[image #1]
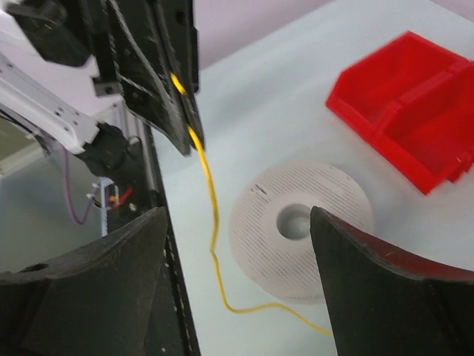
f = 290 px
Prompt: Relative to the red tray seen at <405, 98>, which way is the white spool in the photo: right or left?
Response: Left.

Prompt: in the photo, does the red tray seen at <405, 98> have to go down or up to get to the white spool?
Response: Down.

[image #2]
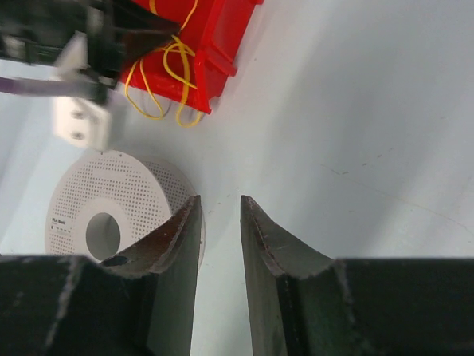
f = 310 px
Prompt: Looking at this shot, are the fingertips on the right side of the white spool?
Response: Yes.

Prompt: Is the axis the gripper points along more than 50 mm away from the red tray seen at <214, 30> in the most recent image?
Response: No.

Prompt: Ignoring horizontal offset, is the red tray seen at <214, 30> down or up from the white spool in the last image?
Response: Up.

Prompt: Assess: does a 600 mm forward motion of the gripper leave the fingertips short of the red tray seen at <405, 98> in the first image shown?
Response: No.

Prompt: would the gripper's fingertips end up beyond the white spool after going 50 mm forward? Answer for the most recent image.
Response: No.

